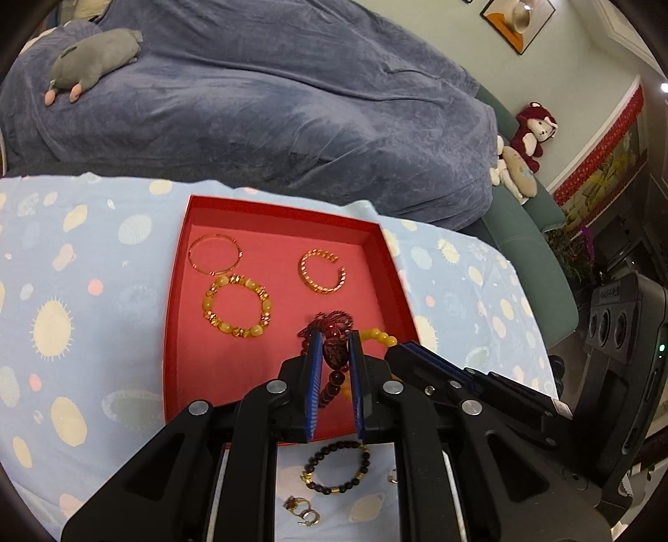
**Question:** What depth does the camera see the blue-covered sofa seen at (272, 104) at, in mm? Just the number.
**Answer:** 638

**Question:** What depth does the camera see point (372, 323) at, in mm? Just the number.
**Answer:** 303

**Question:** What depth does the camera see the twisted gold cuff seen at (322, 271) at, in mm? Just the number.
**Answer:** 314

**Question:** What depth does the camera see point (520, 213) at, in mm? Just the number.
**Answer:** 1202

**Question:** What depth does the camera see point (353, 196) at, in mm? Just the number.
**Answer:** 904

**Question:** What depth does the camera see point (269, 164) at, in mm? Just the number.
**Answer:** 731

